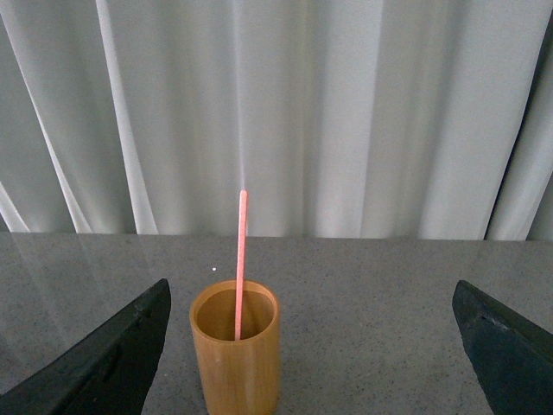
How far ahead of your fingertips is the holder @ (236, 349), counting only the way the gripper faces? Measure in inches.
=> about 4.4 inches
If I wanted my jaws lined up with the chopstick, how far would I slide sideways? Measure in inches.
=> left by 1.8 inches
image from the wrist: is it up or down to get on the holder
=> down
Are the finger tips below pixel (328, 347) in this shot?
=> no
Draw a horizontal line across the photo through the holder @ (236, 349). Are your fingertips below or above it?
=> above
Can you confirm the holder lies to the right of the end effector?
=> no
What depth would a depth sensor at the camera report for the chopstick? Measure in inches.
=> about 13.2 inches
